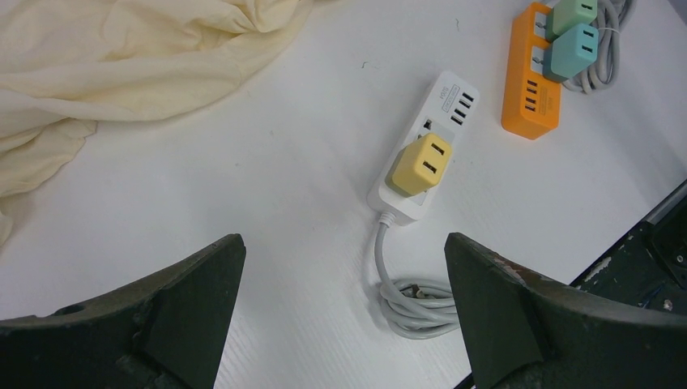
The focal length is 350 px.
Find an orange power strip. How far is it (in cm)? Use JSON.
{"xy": [531, 113], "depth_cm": 36.3}
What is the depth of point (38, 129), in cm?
26.1
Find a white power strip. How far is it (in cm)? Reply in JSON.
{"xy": [447, 111], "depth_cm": 33.8}
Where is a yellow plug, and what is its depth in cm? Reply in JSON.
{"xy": [425, 154], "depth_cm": 26.6}
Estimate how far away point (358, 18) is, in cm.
37.4
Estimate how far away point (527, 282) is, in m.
0.09
